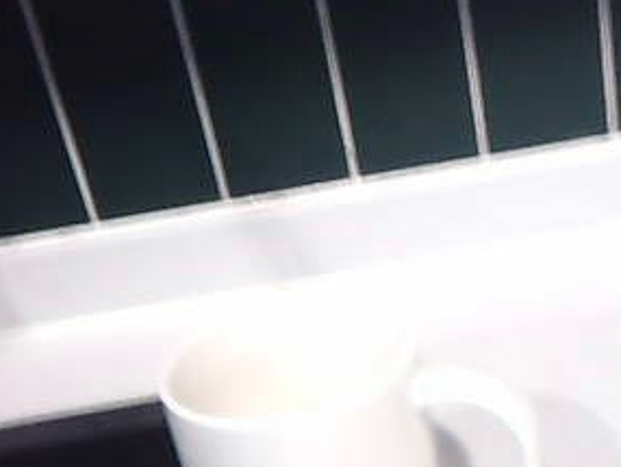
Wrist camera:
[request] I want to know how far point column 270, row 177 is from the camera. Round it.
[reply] 58 cm
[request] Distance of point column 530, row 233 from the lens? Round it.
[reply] 58 cm
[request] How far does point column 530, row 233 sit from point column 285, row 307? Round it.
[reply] 26 cm
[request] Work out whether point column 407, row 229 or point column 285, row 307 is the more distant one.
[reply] point column 407, row 229
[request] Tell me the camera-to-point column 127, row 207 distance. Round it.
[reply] 59 cm
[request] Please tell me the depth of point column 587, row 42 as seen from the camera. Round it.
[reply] 55 cm
